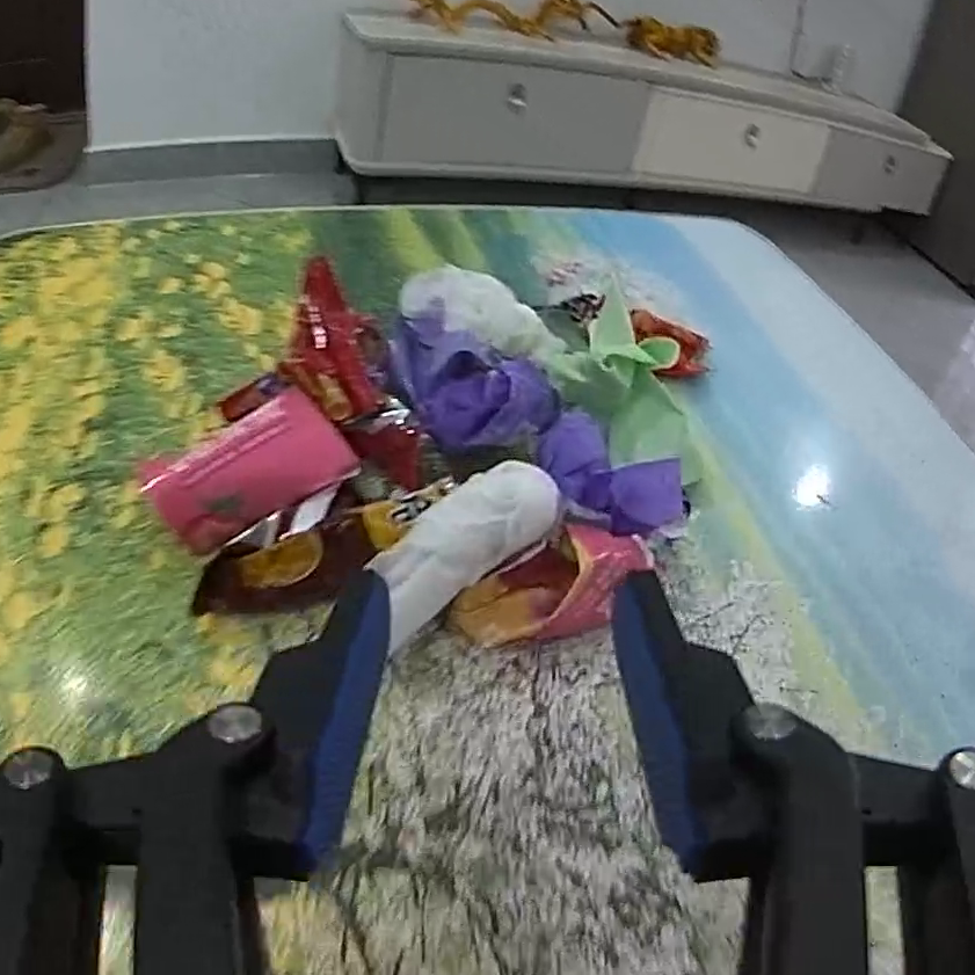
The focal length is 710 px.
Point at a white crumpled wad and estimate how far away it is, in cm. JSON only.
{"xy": [480, 538], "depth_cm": 21.2}
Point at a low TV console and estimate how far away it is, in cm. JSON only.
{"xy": [631, 132], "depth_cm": 152.2}
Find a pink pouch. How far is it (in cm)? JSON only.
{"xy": [248, 474], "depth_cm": 23.2}
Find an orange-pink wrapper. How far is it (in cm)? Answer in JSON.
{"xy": [550, 596], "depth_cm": 22.0}
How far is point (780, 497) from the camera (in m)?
0.309
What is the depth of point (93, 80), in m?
1.318
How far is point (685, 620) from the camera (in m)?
0.248
